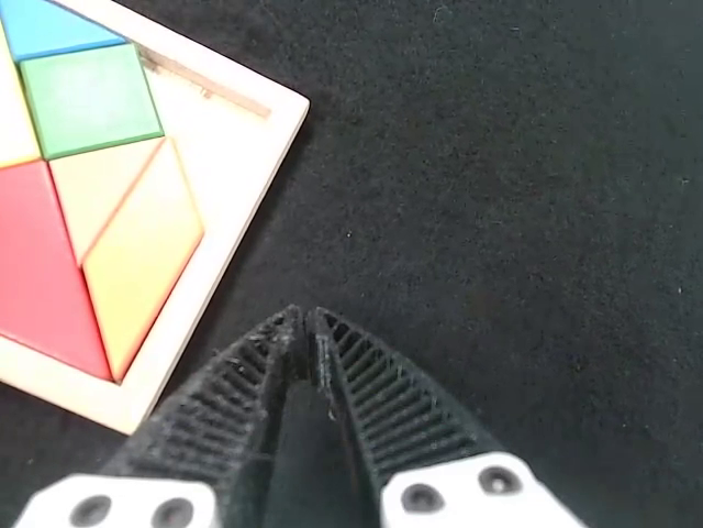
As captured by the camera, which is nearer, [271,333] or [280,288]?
[271,333]

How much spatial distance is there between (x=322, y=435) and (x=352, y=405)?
59mm

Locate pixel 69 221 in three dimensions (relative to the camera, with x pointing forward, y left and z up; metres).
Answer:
(0.149, 0.082, 0.010)

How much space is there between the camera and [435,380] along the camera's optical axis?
0.538 feet

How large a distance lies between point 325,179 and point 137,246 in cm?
6.6

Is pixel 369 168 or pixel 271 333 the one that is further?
pixel 369 168

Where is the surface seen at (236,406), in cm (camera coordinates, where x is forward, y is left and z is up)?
(9.7, 2.1, -2.9)

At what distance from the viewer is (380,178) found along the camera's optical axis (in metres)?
0.18

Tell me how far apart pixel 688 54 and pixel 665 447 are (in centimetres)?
18.4

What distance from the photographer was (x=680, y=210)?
8.21 inches

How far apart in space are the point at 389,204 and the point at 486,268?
4.2 cm

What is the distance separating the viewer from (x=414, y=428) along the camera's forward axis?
9.2 cm

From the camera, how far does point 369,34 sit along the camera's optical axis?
20.2 cm

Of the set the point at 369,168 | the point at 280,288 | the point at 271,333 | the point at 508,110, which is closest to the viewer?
the point at 271,333

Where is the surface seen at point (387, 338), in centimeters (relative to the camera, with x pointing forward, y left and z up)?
(16.5, -1.4, -2.7)

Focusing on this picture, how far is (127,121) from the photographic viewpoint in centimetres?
16.4

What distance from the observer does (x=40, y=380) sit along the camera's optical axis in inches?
5.36

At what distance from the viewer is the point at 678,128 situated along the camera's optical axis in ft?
0.73

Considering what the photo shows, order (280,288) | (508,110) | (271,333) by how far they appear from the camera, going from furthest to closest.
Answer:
(508,110), (280,288), (271,333)

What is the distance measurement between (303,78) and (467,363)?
11.9 centimetres

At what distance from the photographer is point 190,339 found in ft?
0.50

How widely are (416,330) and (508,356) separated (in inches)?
1.32
